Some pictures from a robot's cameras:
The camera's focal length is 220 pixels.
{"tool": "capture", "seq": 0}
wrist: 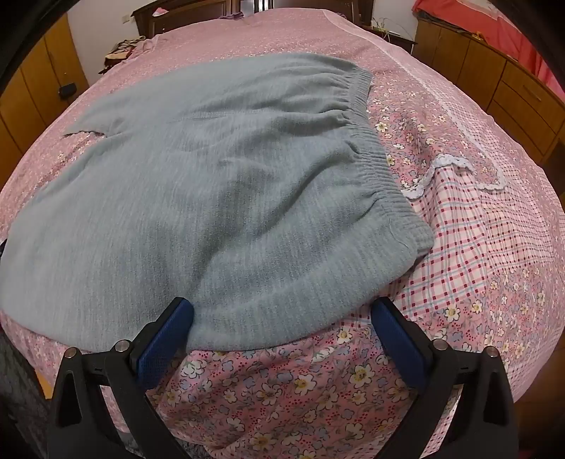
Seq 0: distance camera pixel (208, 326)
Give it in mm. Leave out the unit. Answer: 101
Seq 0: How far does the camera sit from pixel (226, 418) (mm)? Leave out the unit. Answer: 82
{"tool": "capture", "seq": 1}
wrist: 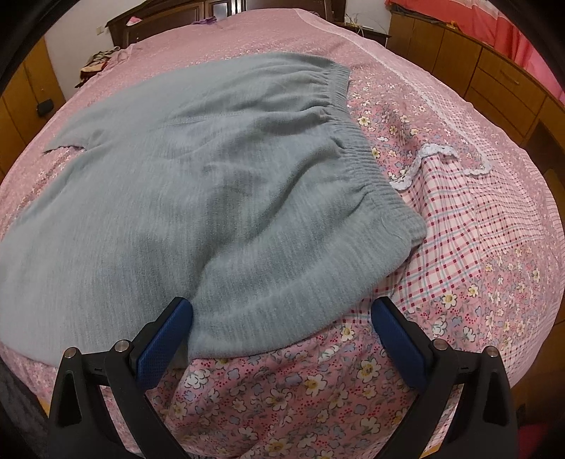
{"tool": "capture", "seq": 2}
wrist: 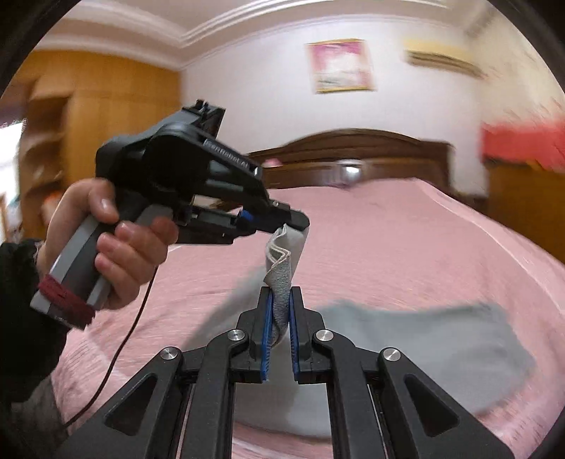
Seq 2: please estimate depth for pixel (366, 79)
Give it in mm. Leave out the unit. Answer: 1608
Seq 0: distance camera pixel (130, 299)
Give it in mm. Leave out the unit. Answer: 99
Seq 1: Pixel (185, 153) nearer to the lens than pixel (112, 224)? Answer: No.
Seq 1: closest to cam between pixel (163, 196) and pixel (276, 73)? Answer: pixel (163, 196)
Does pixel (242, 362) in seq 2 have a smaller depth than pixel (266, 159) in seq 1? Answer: Yes.
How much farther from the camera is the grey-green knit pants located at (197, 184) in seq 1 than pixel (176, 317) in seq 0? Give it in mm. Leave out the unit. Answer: 35
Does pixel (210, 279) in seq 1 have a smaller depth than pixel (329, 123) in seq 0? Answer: Yes.
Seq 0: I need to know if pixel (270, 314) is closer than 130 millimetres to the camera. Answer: Yes.
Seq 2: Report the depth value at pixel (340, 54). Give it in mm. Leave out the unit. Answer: 1570
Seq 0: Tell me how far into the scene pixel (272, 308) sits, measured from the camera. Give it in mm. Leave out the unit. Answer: 102
